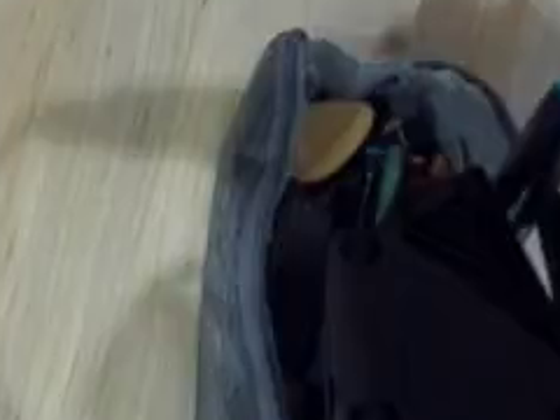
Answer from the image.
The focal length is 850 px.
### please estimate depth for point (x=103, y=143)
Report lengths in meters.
Maybe 0.359 m.

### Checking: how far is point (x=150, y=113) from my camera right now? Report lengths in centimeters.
That's 36.0 cm.

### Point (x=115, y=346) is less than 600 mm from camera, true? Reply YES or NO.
YES

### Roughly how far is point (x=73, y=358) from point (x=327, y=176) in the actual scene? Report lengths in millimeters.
Close to 132 mm.

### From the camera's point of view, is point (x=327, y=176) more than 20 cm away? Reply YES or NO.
YES

